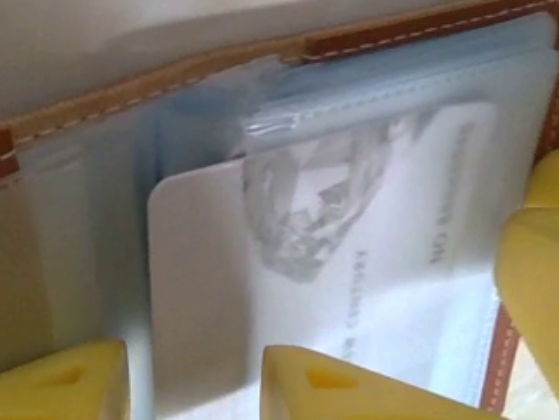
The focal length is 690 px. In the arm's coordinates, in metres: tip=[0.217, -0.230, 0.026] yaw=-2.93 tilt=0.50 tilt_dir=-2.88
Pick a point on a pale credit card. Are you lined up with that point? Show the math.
Pale credit card: pixel (220, 260)
Spot straight below the gripper: (189, 367)
Error right in the picture ≈ 0.005 m
Error up in the picture ≈ 0.016 m
Picture right, in the arm's axes = (cos(yaw), sin(yaw)) = (cos(-2.93), sin(-2.93)) = (-0.978, -0.210)
Picture up, in the arm's axes = (-sin(yaw), cos(yaw)) = (0.210, -0.978)
Move = error right * picture right + error up * picture up = 0.005 * (-0.978, -0.210) + 0.016 * (0.210, -0.978) = (-0.002, -0.017) m
Goal = tip + move = (0.217, -0.230) + (-0.002, -0.017) = (0.215, -0.247) m
Length of the move = sqrt((-0.002)^2 + (-0.017)^2) = 0.017 m
Lined up (within 0.02 m)? 0.017 < 0.02, so yes
